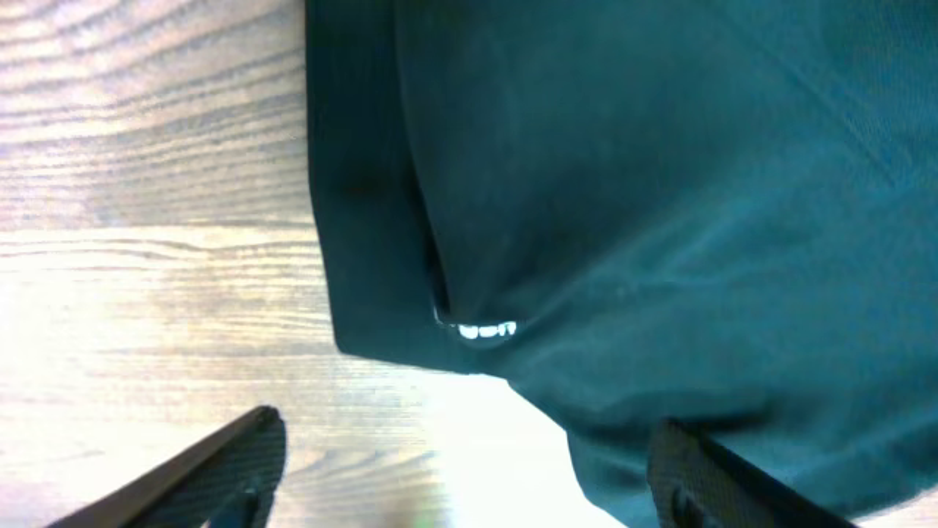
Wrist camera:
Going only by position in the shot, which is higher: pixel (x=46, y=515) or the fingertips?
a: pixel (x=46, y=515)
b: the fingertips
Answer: b: the fingertips
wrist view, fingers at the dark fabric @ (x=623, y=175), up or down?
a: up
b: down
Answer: a: up
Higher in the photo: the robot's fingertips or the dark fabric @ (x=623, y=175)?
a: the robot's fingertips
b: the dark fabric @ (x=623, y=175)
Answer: b: the dark fabric @ (x=623, y=175)
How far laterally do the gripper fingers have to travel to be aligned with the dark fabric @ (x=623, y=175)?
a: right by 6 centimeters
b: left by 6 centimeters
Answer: a: right by 6 centimeters
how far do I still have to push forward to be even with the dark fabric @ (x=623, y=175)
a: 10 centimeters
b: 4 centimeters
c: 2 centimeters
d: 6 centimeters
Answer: a: 10 centimeters
